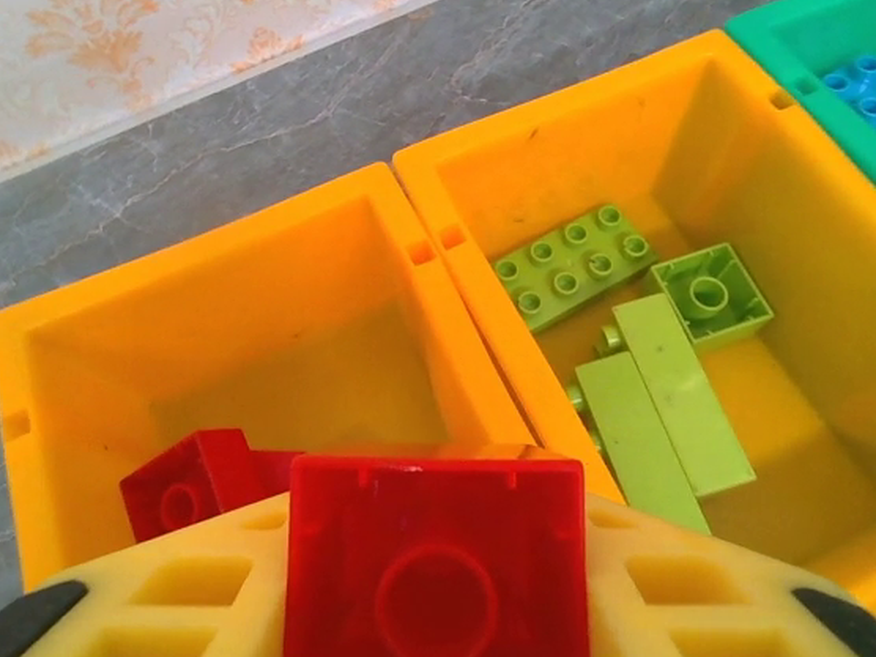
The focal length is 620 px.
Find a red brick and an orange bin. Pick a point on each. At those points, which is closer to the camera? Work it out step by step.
Red brick: at (437, 558), depth ≈ 6.1 cm
Orange bin: at (246, 289), depth ≈ 18.8 cm
Depths: 6.1 < 18.8
Closer: red brick
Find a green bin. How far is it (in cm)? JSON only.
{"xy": [831, 37], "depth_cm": 21.9}
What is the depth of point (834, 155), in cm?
17.9
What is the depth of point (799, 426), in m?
0.218
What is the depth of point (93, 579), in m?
0.064
